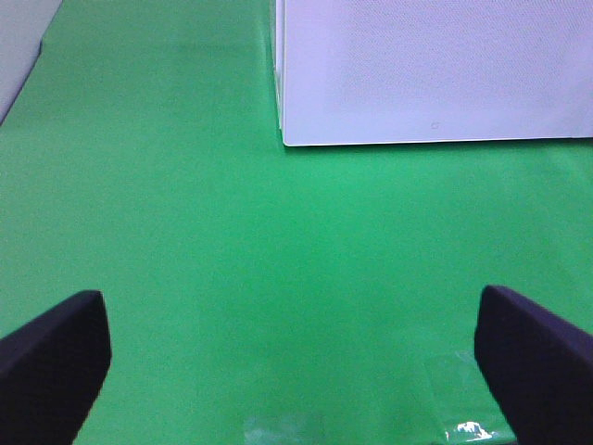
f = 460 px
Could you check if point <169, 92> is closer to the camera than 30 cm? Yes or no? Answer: No.
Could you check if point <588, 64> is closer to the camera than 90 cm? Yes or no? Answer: Yes.
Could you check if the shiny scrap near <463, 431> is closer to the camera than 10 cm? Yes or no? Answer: No.
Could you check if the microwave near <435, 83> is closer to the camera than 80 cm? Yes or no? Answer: Yes.
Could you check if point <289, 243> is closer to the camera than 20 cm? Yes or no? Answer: No.
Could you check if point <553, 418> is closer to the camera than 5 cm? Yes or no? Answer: No.
